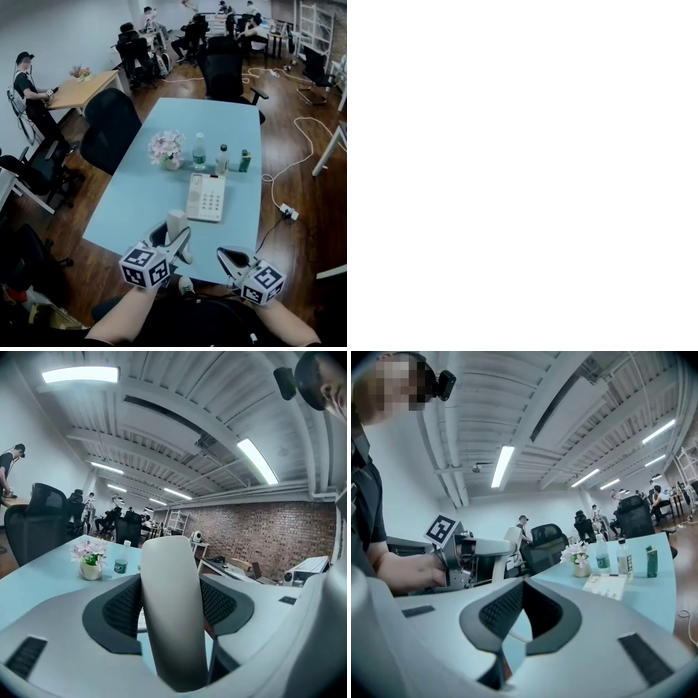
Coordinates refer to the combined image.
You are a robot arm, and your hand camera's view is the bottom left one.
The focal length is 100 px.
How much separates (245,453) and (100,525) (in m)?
4.663

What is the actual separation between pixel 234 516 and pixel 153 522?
3.991 meters

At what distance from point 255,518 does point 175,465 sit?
2866 mm

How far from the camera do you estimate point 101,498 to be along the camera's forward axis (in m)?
4.558

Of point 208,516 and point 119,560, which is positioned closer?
point 119,560

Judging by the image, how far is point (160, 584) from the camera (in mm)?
81

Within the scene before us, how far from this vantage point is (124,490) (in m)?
4.933

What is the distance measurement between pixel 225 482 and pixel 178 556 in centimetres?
400.0

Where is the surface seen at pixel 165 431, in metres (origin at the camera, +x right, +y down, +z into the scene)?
(-0.129, -1.625, 1.415)

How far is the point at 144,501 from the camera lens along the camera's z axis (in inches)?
212.71

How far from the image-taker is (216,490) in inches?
143.28

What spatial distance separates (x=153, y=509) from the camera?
5.590m

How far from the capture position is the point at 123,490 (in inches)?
193.18

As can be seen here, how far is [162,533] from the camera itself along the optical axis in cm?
558.1

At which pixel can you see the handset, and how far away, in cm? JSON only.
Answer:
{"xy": [171, 615], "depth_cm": 6.8}

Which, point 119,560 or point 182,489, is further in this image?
point 182,489

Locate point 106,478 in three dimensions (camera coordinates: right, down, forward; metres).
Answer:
(-3.305, -2.315, 4.287)

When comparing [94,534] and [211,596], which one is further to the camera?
[94,534]
